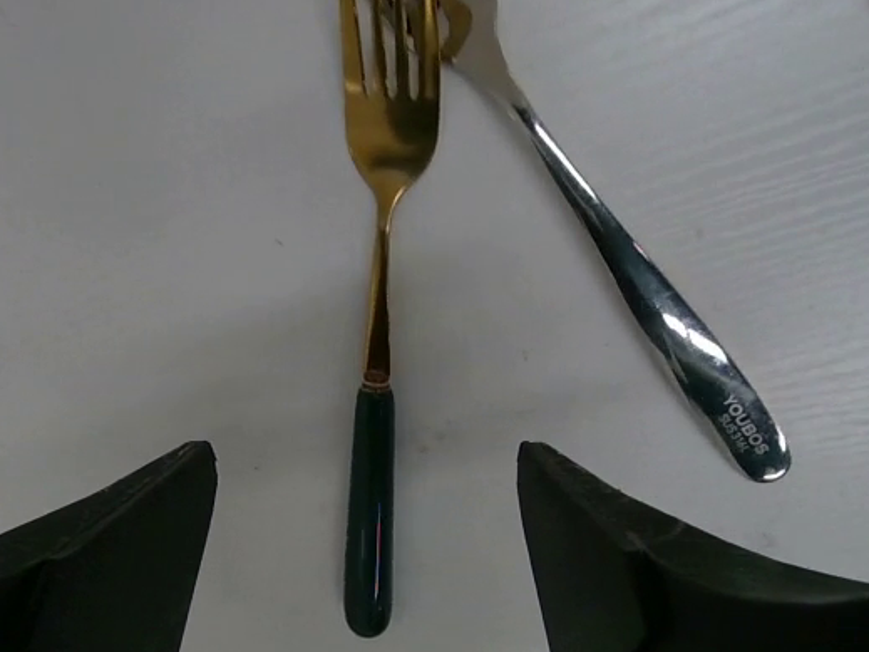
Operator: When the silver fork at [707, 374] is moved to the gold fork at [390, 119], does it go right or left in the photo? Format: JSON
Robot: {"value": "left"}
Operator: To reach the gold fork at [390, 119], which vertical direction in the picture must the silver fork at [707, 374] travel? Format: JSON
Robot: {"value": "up"}
